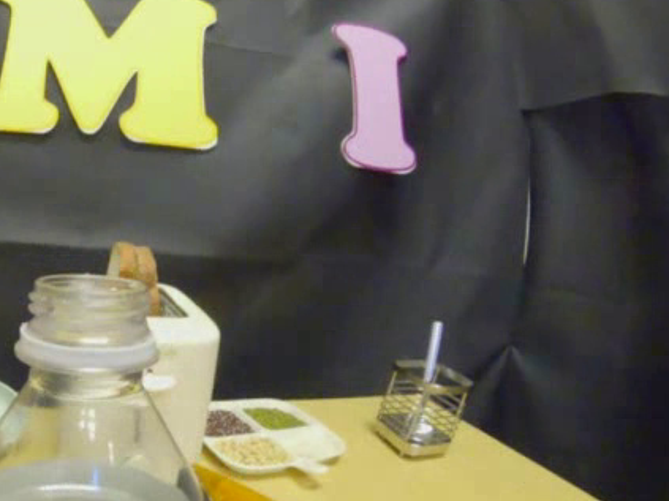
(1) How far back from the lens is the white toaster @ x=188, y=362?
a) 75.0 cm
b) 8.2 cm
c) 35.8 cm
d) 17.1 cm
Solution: c)
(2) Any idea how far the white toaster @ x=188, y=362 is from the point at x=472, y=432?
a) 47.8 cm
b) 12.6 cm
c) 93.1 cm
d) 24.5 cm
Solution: a)
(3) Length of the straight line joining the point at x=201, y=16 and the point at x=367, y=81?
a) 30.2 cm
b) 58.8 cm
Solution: a)
